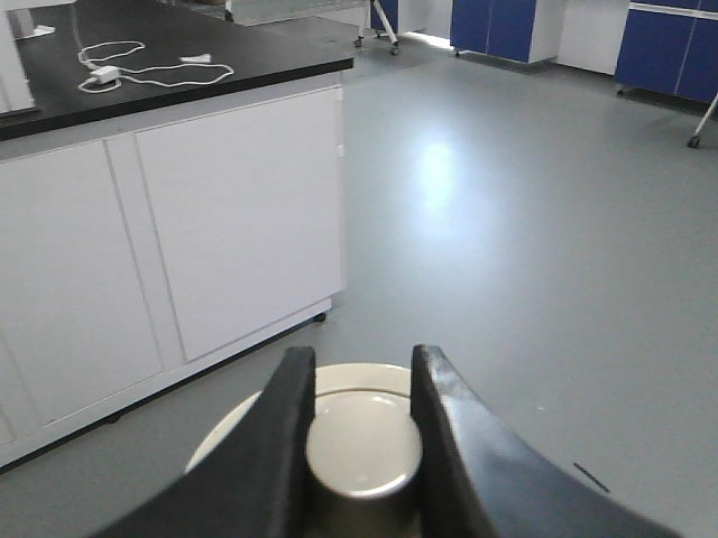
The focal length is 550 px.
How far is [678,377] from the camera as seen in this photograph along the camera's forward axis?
149.0 centimetres

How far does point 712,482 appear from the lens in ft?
4.00

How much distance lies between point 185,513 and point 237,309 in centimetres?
146.0

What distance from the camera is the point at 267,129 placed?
131.0cm

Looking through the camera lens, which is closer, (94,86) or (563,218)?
(94,86)

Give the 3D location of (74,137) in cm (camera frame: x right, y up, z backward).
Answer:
(-54.1, 21.6, -106.5)

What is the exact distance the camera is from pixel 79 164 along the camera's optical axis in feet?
3.58

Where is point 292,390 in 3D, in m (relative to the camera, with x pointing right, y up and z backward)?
(-0.012, -0.024, -0.097)

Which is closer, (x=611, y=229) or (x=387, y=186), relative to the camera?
(x=611, y=229)

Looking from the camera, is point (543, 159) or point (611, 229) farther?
point (543, 159)

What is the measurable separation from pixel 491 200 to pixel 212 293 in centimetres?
142.1

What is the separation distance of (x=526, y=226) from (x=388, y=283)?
26.46 inches

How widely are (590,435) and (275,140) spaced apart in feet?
3.40

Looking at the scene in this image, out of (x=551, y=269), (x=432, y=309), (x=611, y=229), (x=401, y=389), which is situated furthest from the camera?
(x=611, y=229)

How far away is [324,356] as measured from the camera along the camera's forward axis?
5.240 ft

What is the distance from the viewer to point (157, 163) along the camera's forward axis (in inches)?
46.63

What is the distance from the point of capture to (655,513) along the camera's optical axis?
1160mm

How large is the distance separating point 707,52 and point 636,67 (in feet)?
1.36

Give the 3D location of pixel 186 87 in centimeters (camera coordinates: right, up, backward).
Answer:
(-35.6, 33.8, -115.5)

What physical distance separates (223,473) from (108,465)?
1430 millimetres

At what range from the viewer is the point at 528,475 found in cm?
7.2

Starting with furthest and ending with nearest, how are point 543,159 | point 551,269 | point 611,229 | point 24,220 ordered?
point 543,159, point 611,229, point 551,269, point 24,220

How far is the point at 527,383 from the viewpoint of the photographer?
4.878 feet
